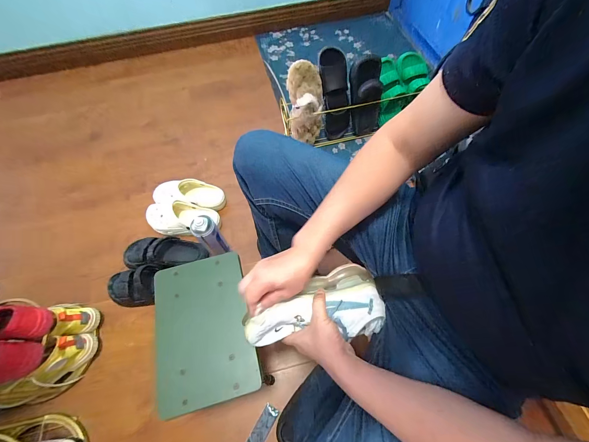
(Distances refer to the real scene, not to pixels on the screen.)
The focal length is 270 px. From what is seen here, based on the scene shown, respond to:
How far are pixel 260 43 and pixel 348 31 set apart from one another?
49.7 centimetres

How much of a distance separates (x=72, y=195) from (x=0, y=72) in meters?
1.079

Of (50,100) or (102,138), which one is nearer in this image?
(102,138)

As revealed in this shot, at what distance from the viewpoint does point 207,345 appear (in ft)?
1.848

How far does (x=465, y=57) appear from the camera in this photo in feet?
0.871

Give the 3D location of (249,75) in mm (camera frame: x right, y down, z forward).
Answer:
(-226, -733, 1337)

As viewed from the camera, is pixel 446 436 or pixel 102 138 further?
pixel 102 138

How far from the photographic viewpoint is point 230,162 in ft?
3.679

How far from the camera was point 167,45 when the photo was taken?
1492 millimetres

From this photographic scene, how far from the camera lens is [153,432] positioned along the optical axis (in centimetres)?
68.0

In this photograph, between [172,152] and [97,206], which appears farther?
[172,152]

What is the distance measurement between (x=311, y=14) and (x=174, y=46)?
31.76 inches

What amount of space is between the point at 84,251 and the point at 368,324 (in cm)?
98.7

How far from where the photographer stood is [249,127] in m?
1.256

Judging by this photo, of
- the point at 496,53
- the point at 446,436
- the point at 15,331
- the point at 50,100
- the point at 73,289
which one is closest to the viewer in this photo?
the point at 496,53

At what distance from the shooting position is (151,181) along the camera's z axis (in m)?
1.074

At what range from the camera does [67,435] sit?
27.14 inches

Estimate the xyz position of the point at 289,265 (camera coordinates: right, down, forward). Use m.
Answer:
(-0.008, 0.071, 0.427)

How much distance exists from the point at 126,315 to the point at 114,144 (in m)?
0.763

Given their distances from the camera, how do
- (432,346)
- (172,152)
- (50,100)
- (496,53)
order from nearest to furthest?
1. (496,53)
2. (432,346)
3. (172,152)
4. (50,100)

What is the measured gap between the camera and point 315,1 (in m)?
1.469

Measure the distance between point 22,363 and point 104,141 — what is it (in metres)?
0.913

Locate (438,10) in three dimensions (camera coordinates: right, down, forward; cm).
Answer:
(64.6, -94.2, 118.8)
